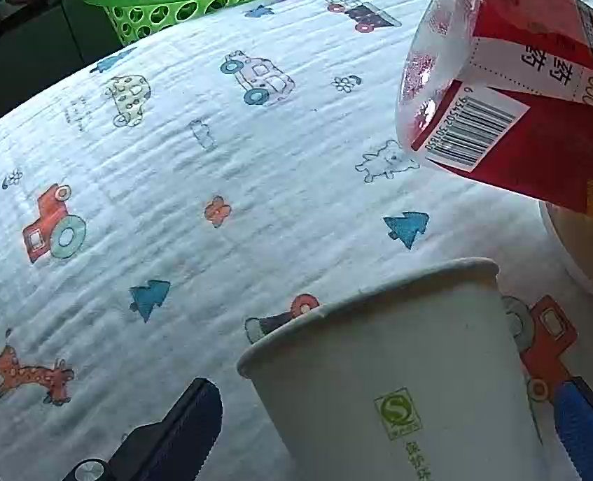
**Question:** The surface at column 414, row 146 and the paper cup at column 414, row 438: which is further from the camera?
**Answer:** The surface at column 414, row 146.

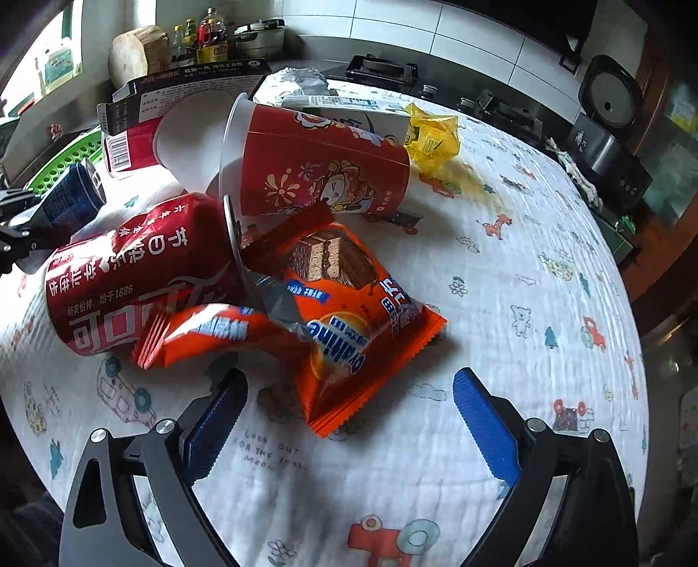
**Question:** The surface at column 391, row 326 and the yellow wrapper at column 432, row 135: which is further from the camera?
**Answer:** The yellow wrapper at column 432, row 135.

